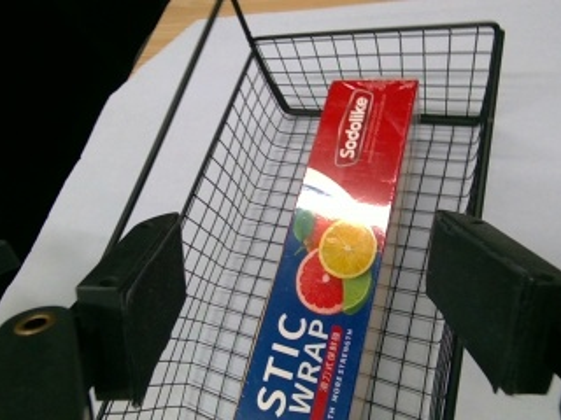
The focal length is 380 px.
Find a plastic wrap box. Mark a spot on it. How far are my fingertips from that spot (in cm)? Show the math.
Where the fingertips would meet: pixel (304, 239), depth ≈ 11.2 cm
Plastic wrap box: pixel (342, 263), depth ≈ 18.7 cm
Forward = object depth − fingertip depth = 18.7 − 11.2 = 7.5 cm
Right of the fingertips ≈ 2.5 cm
Down from the fingertips ≈ 1.8 cm
Distance = √(forward² + right² + down²) = √(7.5² + 2.5² + 1.8²) = 8.1 cm
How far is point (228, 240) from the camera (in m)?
0.284
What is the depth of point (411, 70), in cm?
26.3
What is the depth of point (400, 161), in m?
0.199
